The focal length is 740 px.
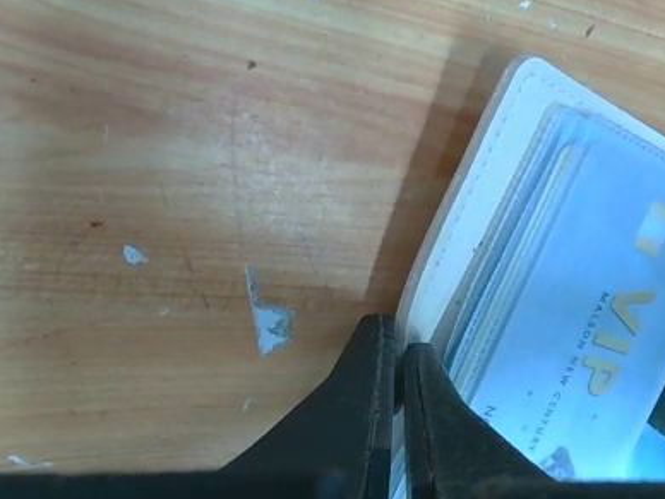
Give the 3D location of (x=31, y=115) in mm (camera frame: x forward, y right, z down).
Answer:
(118, -45, -20)

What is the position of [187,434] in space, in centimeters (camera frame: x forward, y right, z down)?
(14.1, -2.7, 3.5)

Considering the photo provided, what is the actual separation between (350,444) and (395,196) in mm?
66

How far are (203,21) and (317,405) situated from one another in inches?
2.55

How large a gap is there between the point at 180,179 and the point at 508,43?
0.229 feet

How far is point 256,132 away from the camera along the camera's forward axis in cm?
13.2

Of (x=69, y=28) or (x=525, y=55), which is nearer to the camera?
(x=69, y=28)

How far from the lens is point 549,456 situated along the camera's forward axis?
16.3 centimetres

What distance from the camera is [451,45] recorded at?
0.141 m

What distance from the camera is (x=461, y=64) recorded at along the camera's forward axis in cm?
14.3

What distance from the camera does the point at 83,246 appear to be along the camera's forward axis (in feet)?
0.411

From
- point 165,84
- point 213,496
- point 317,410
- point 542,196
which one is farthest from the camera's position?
point 542,196

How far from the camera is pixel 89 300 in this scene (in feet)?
0.420

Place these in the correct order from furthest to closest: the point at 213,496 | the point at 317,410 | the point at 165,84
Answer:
the point at 165,84
the point at 317,410
the point at 213,496

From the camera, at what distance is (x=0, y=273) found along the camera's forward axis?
12.2 centimetres

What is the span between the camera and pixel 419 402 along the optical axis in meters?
0.107

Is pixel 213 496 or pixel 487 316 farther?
pixel 487 316

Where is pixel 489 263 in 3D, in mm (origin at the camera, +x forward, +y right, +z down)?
(147, 32, 3)

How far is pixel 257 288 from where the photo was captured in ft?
0.456

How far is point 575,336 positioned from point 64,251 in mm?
103

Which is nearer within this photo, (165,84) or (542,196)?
(165,84)

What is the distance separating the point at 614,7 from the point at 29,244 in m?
0.124

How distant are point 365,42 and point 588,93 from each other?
0.049 metres
